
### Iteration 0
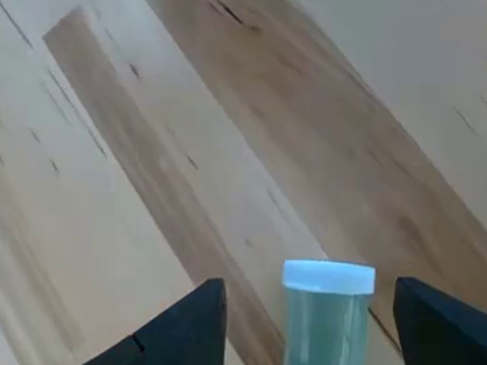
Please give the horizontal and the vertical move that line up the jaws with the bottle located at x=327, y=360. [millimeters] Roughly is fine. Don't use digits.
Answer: Right: five millimetres, down: thirty-three millimetres
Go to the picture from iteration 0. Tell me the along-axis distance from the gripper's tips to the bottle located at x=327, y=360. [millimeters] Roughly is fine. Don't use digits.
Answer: Seventeen millimetres

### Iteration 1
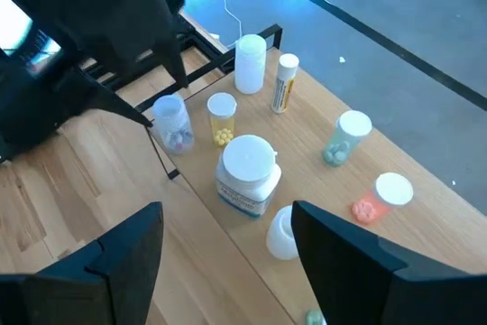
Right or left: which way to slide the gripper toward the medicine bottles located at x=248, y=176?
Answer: Right

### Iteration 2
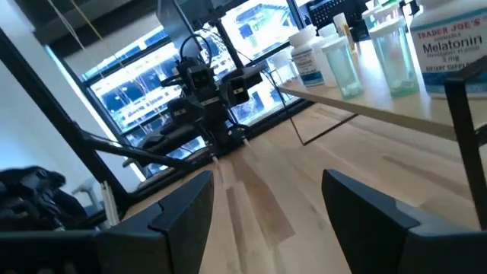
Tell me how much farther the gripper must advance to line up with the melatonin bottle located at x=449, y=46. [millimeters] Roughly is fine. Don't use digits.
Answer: Sixty-nine millimetres
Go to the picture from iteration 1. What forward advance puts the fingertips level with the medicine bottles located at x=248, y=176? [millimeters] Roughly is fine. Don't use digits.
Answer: One hundred millimetres
